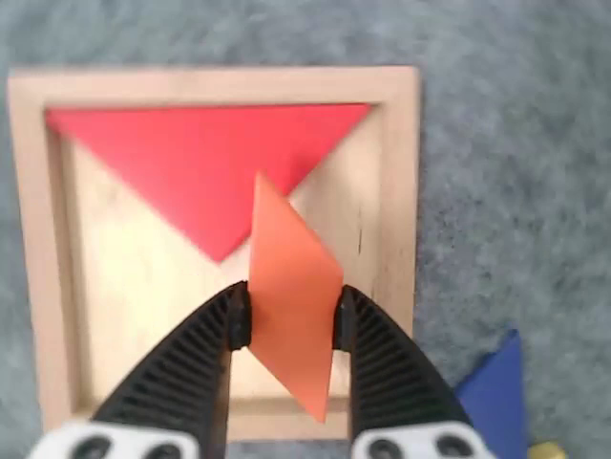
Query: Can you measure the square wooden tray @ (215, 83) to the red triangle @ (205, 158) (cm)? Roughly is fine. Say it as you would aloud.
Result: two centimetres
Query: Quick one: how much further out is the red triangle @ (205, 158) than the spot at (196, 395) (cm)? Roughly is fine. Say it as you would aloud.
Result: five centimetres
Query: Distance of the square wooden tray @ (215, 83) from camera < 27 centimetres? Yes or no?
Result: yes
